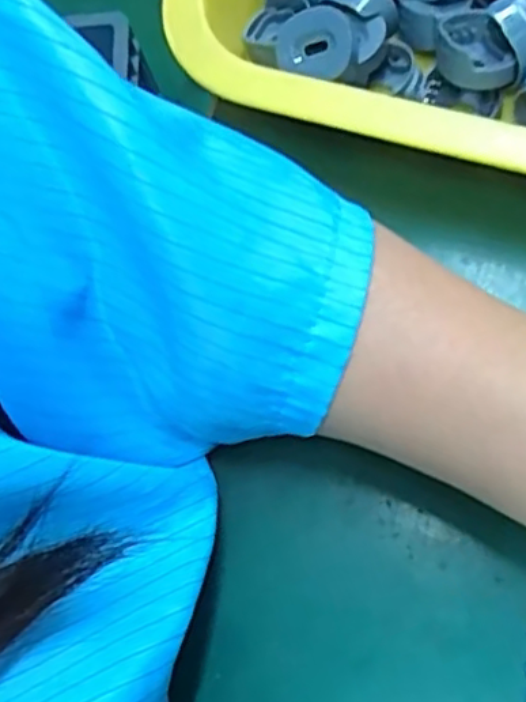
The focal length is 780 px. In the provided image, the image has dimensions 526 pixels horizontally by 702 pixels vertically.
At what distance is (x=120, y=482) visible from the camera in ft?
0.66

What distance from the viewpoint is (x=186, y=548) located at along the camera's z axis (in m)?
0.21

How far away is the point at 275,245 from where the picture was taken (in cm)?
20.5

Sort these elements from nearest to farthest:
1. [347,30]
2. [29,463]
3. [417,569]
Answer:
[29,463] → [417,569] → [347,30]

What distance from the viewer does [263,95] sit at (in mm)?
261

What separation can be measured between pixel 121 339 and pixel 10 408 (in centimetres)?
3.8

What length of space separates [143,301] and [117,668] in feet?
0.30

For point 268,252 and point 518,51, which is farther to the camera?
point 518,51

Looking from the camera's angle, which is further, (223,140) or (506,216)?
(506,216)

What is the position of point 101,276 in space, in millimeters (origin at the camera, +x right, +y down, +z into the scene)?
(-43, -20, 218)

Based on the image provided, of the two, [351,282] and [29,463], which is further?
[351,282]

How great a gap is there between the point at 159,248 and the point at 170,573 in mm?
83

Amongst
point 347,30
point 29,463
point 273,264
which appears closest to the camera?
point 29,463

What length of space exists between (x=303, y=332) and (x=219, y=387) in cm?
3.0

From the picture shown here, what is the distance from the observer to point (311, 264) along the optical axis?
205 millimetres

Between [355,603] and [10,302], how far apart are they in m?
0.13

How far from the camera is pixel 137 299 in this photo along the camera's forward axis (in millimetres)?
216

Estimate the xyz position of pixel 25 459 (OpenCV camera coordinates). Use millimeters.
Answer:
(-53, 24, 181)

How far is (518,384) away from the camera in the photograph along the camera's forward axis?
18.9 centimetres

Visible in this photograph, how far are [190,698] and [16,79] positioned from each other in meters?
0.18

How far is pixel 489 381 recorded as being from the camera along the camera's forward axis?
0.627 ft

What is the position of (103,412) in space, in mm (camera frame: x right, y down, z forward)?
(-44, 17, 225)

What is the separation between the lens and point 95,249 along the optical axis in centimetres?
21.5
